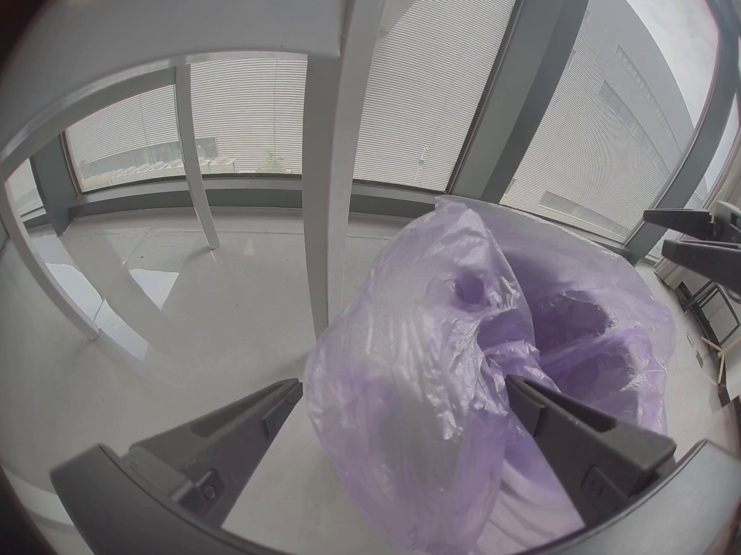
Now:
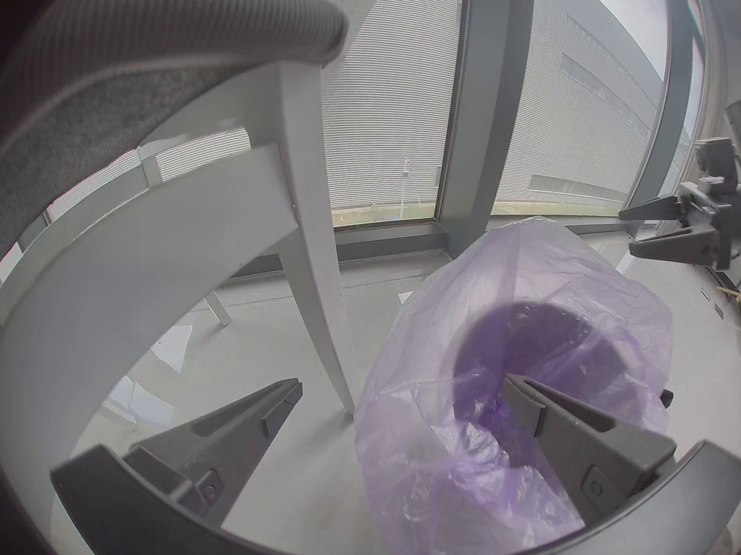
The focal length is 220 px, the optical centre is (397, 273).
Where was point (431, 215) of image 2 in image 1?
[441, 191]
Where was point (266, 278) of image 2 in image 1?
[264, 213]
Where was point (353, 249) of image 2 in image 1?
[361, 202]
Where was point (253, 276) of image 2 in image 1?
[252, 209]
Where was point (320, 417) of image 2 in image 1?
[290, 354]
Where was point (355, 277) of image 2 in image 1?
[358, 229]
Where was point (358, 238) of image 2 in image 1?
[365, 192]
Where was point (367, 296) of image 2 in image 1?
[363, 248]
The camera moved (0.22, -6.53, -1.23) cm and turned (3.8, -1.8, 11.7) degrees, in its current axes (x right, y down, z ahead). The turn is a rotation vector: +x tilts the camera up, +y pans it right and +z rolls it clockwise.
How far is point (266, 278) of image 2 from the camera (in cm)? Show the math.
In image 1: (264, 213)
Lens distortion: too large to triangulate
Estimated depth ≈ 54.3 cm
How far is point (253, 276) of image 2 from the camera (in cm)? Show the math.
In image 1: (252, 209)
Lens distortion: too large to triangulate
Estimated depth ≈ 54.1 cm
